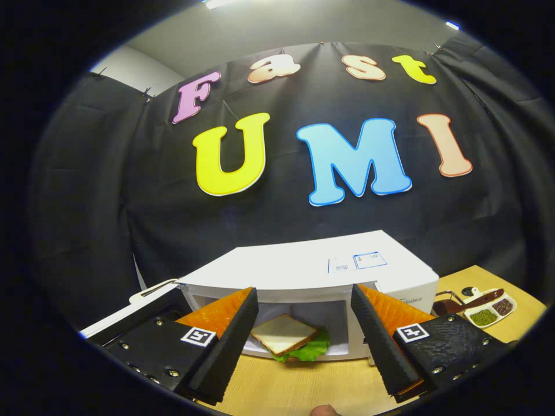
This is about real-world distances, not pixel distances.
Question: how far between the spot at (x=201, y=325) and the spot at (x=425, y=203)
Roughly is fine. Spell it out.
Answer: Sixty-five centimetres

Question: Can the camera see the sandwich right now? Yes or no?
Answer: Yes

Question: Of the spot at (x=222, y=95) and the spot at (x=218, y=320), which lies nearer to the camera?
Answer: The spot at (x=218, y=320)

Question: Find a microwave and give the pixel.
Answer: (x=301, y=267)

